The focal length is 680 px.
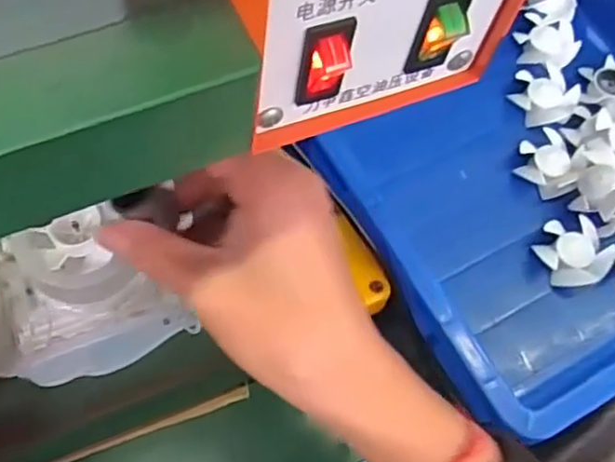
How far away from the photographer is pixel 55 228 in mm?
308

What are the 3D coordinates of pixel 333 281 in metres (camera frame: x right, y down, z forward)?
(0.010, 0.019, 0.255)

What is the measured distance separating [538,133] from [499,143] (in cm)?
2.7

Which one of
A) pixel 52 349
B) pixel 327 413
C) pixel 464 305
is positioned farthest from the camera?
pixel 464 305

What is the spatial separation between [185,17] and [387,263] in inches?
9.45

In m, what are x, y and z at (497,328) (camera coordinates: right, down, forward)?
(0.119, 0.061, 0.438)

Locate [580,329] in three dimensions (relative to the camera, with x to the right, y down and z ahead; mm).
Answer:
(172, 62, 441)

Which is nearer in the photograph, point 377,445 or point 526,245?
point 377,445

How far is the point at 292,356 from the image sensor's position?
9.78 inches

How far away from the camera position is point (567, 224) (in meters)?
0.461

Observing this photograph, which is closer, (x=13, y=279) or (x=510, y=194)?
(x=13, y=279)

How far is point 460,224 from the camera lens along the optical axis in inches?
18.16

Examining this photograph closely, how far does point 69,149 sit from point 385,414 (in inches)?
6.10

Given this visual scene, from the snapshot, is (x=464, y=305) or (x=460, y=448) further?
(x=464, y=305)

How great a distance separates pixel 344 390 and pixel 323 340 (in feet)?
0.068

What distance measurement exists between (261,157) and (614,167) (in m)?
0.284

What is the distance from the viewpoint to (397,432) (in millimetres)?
255

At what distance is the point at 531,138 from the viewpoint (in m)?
0.485

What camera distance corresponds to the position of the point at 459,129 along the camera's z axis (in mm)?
490

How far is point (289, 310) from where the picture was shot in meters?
0.247

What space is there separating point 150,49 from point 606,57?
0.436m

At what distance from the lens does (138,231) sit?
26.9 centimetres

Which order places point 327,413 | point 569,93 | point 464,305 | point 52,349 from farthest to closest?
point 569,93 → point 464,305 → point 52,349 → point 327,413
